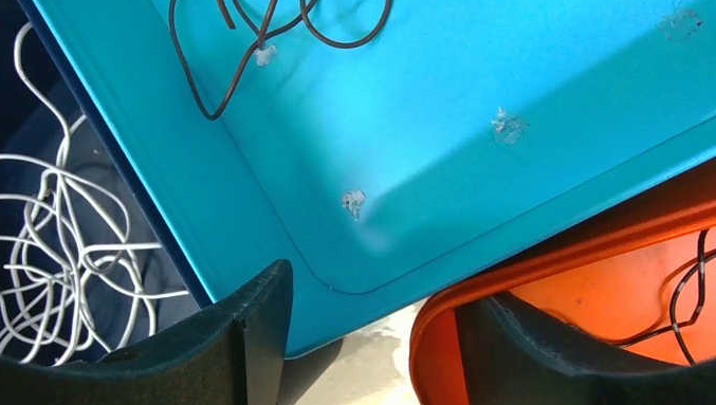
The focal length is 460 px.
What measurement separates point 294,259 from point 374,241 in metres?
0.032

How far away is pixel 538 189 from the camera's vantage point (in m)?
0.142

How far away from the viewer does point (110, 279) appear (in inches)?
9.51

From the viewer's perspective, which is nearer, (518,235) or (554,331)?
(554,331)

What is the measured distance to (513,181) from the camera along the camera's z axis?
0.146m

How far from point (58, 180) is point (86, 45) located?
4.40 inches

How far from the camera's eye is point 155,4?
0.608ft

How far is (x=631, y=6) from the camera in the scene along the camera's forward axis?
0.129 metres

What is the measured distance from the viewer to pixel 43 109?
239 mm

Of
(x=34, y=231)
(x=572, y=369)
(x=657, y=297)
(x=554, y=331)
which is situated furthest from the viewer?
(x=34, y=231)

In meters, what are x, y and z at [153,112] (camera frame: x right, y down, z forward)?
(-0.070, -0.031, 0.161)

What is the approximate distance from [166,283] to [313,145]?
0.113 m

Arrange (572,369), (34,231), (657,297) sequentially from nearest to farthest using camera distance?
(572,369) → (657,297) → (34,231)

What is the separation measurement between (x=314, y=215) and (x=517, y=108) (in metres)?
0.081

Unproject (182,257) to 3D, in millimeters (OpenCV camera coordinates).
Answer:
(-58, 18, 154)

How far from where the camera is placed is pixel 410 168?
160mm

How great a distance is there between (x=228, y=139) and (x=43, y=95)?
11.8 centimetres

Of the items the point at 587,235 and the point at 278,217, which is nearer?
the point at 587,235

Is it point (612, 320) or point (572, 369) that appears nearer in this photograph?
point (572, 369)

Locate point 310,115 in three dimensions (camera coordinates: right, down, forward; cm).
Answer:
(-1.7, -3.2, 17.3)

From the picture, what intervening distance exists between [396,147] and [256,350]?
0.088 meters

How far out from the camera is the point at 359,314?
0.453 feet

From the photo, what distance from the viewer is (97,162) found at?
0.758 ft
